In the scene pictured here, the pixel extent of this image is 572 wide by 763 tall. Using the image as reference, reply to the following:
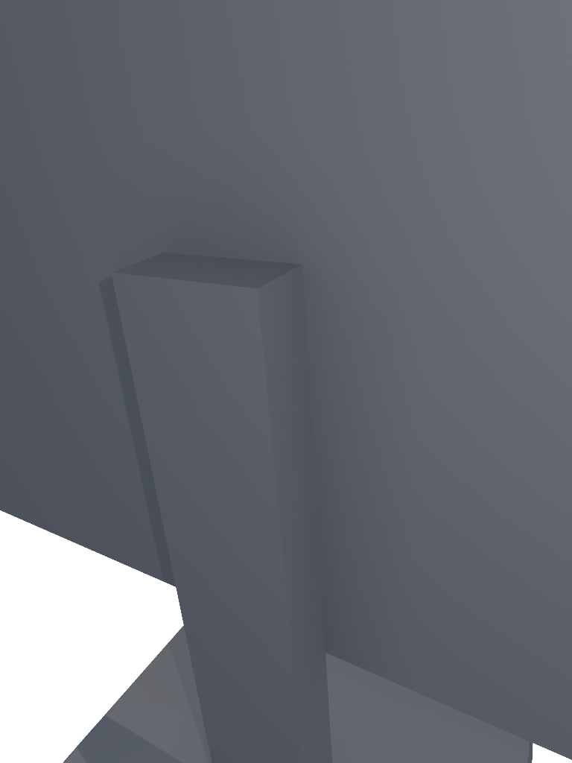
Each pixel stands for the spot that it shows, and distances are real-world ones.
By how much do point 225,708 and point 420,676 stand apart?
3.66 inches

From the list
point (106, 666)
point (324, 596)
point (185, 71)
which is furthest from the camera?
point (106, 666)

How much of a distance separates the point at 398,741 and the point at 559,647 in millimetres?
169

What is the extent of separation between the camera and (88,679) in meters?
0.378

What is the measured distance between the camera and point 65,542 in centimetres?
49.9

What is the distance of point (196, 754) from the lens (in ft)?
1.051

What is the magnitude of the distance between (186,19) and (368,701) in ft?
1.123

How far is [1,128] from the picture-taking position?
22.3 cm

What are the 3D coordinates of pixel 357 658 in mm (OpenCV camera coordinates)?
(30, 115, 246)

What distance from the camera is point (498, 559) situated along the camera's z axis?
189 mm

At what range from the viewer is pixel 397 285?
0.551 ft

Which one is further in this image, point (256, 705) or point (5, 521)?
point (5, 521)

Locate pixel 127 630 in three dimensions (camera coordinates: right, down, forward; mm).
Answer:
(-110, 173, 411)

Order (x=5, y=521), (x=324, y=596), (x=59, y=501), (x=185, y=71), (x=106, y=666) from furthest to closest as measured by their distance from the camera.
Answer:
1. (x=5, y=521)
2. (x=106, y=666)
3. (x=59, y=501)
4. (x=324, y=596)
5. (x=185, y=71)

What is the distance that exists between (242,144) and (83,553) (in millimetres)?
405

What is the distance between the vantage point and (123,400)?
0.255 metres

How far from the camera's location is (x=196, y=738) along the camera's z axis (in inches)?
12.91

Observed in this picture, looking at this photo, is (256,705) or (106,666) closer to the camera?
(256,705)

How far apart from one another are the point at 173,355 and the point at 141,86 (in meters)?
0.084

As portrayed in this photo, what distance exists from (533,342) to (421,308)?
0.102 feet

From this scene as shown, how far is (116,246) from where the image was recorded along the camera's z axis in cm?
21.8

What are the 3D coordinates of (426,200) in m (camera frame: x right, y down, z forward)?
(0.036, -0.047, 0.154)
